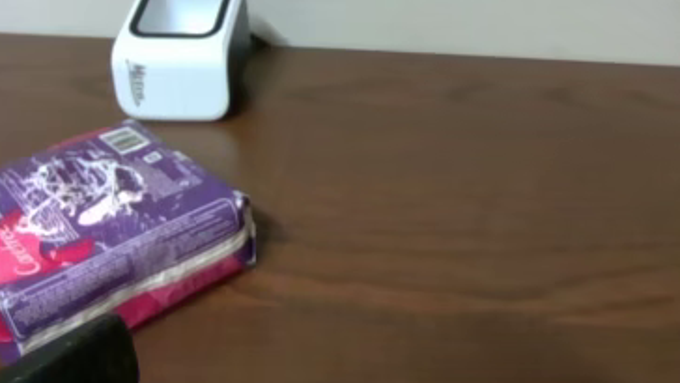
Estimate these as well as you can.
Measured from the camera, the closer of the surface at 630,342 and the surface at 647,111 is the surface at 630,342.
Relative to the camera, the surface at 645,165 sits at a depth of 16.6 in.
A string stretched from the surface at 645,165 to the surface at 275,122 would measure 11.4 in.
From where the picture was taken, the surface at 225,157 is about 18.0 in away.
